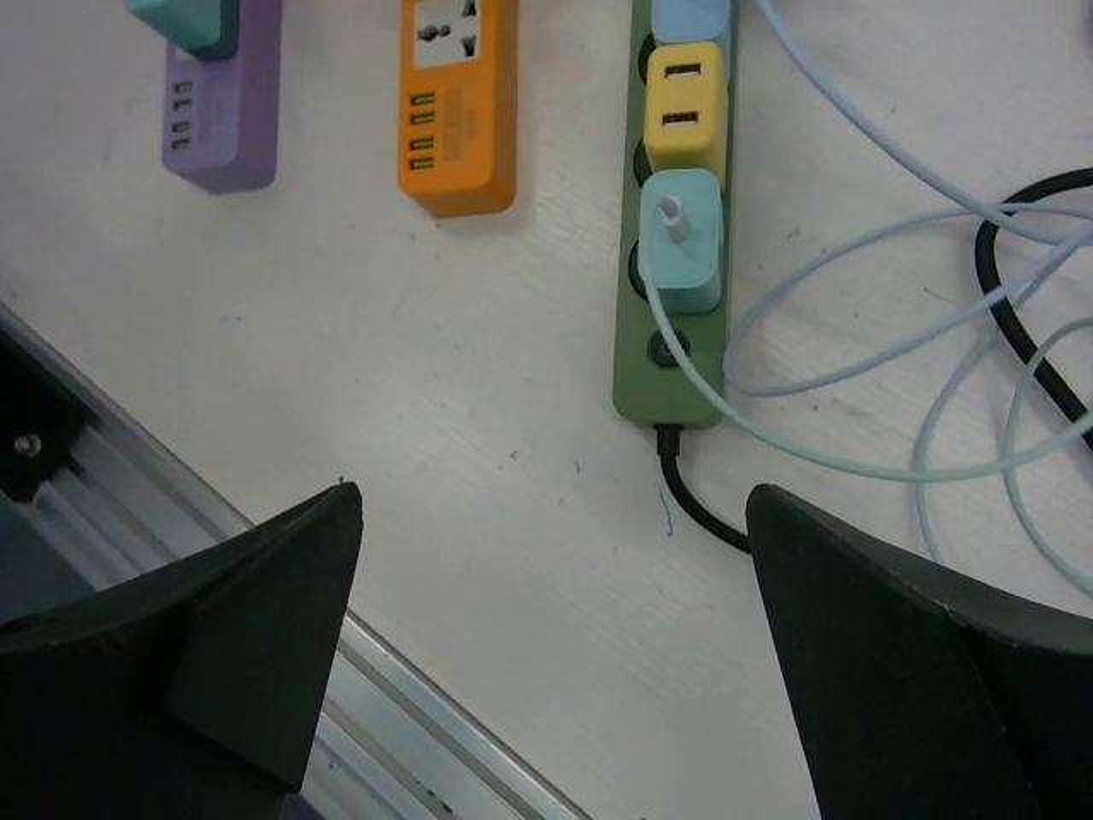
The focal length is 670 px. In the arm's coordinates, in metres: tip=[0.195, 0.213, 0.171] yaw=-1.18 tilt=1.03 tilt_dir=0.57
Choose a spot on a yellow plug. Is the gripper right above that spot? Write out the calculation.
Yellow plug: pixel (685, 93)
Spot straight below the gripper: (662, 503)
Gap right in the picture ≈ 0.024 m
Gap up in the picture ≈ 0.139 m
Picture right, in the arm's axes = (cos(yaw), sin(yaw)) = (cos(-1.18), sin(-1.18)) = (0.381, -0.925)
Picture up, in the arm's axes = (-sin(yaw), cos(yaw)) = (0.925, 0.381)
Move = gap right · picture right + gap up · picture up = 0.024 · (0.381, -0.925) + 0.139 · (0.925, 0.381) = (0.138, 0.031) m
Goal = tip + move = (0.195, 0.213) + (0.138, 0.031) = (0.333, 0.244) m
Length of the move = √(0.138² + 0.031²) = 0.141 m
Lined up (within 0.02 m)? 0.141 ≥ 0.02, so no
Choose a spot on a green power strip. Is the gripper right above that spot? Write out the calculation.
Green power strip: pixel (654, 393)
Spot straight below the gripper: (662, 503)
Gap right in the picture ≈ 0.003 m
Gap up in the picture ≈ 0.044 m
Picture right, in the arm's axes = (cos(yaw), sin(yaw)) = (cos(-1.18), sin(-1.18)) = (0.381, -0.925)
Picture up, in the arm's axes = (-sin(yaw), cos(yaw)) = (0.925, 0.381)
Move = gap right · picture right + gap up · picture up = 0.003 · (0.381, -0.925) + 0.044 · (0.925, 0.381) = (0.042, 0.014) m
Goal = tip + move = (0.195, 0.213) + (0.042, 0.014) = (0.237, 0.227) m
Length of the move = √(0.042² + 0.014²) = 0.044 m
Lined up (within 0.02 m)? 0.044 ≥ 0.02, so no
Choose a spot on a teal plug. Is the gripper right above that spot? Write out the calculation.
Teal plug: pixel (680, 240)
Spot straight below the gripper: (662, 503)
Gap right in the picture ≈ 0.020 m
Gap up in the picture ≈ 0.089 m
Picture right, in the arm's axes = (cos(yaw), sin(yaw)) = (cos(-1.18), sin(-1.18)) = (0.381, -0.925)
Picture up, in the arm's axes = (-sin(yaw), cos(yaw)) = (0.925, 0.381)
Move = gap right · picture right + gap up · picture up = 0.020 · (0.381, -0.925) + 0.089 · (0.925, 0.381) = (0.090, 0.015) m
Goal = tip + move = (0.195, 0.213) + (0.090, 0.015) = (0.285, 0.228) m
Length of the move = √(0.090² + 0.015²) = 0.091 m
Lined up (within 0.02 m)? 0.091 ≥ 0.02, so no
